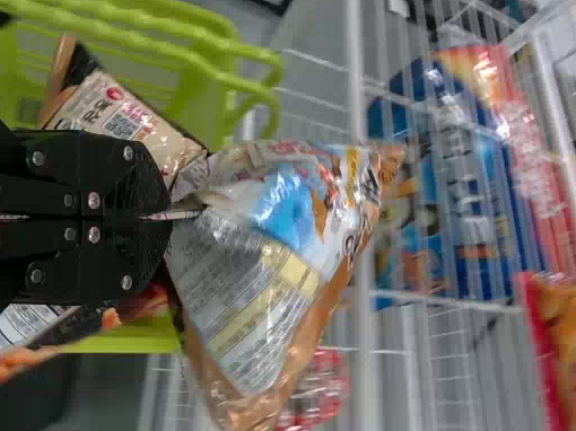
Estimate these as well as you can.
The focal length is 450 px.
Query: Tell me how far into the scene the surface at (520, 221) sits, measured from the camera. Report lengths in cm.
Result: 41 centimeters
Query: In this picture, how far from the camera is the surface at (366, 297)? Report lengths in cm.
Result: 27 centimeters
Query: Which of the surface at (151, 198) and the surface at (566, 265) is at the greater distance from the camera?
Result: the surface at (566, 265)
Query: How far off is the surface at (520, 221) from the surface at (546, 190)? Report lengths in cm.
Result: 5 centimeters
